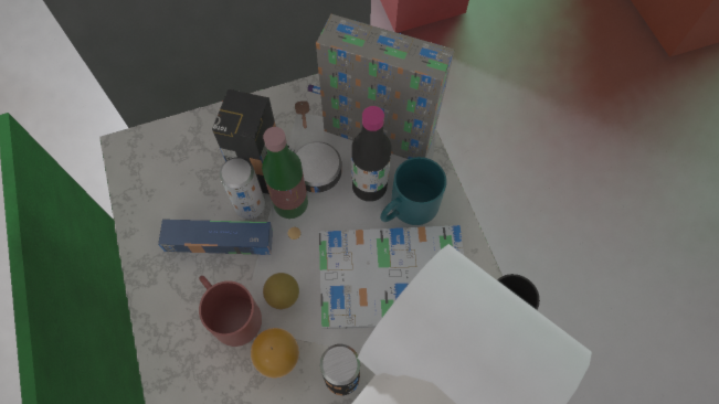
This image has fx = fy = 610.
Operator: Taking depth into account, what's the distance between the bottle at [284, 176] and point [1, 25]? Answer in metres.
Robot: 1.950 metres.
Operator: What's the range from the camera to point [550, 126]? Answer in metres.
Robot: 2.061 metres.
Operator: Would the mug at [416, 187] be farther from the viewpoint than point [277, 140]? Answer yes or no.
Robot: Yes.
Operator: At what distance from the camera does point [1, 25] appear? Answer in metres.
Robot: 2.227 metres.
